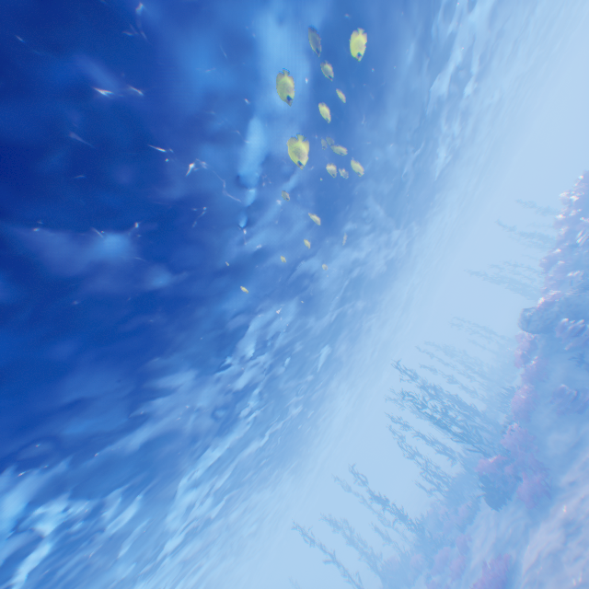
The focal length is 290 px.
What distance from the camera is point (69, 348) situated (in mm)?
6840

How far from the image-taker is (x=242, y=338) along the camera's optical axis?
12.4m

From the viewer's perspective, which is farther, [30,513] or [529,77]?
[529,77]

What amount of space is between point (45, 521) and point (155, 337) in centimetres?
641

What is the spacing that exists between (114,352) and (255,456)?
16.7 meters

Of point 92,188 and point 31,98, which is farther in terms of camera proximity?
point 92,188

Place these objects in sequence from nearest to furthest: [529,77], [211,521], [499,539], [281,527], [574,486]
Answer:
1. [574,486]
2. [499,539]
3. [211,521]
4. [529,77]
5. [281,527]

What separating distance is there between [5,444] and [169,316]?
450cm

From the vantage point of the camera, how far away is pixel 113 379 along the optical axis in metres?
8.24

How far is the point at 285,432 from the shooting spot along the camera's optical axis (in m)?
24.2

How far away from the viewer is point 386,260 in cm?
2322

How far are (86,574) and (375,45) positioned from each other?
22.7 metres

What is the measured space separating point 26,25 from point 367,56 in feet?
31.7

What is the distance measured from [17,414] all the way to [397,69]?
16.5 m

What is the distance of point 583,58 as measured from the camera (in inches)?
2721

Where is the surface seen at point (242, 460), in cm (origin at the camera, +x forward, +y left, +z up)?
(1945, 343, -1097)

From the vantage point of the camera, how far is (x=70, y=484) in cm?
884

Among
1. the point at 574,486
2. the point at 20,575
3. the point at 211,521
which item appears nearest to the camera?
the point at 20,575

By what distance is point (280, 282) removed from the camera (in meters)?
12.6

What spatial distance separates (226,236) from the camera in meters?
8.97

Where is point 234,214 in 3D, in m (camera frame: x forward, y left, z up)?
(8.80, 1.80, 2.38)

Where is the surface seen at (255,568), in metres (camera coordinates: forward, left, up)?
(48.78, 6.48, -45.35)

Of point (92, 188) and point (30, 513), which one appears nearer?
point (92, 188)
